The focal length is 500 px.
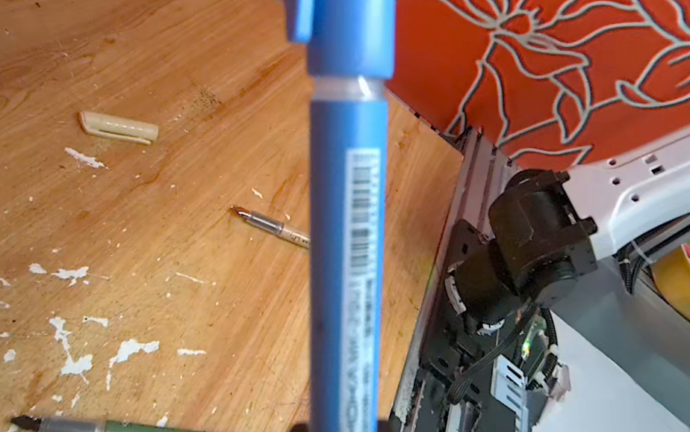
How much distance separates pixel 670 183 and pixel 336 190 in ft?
1.305

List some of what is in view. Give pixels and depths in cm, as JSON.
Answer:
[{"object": "blue pen", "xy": [346, 276], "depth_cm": 7.7}, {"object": "tan cap", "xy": [117, 125], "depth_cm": 39.2}]

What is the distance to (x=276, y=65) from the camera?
568mm

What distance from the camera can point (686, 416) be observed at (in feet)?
2.065

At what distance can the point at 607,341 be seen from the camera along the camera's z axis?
2.057 feet

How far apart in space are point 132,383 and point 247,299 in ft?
0.320

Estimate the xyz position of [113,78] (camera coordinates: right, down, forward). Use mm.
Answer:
(-202, -114, 428)

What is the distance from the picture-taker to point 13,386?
27.9cm

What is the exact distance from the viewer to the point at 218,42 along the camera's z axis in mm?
531

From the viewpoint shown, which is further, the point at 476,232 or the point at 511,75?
the point at 511,75

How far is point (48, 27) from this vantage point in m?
0.419

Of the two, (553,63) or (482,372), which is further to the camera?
(553,63)

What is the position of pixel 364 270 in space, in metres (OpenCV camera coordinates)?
(0.003, 0.007, 0.077)

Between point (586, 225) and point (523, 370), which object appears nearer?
point (586, 225)

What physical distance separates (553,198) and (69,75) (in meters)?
0.412

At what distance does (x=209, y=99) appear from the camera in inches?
18.77

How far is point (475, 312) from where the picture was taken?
0.484m

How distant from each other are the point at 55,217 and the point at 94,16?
0.214m
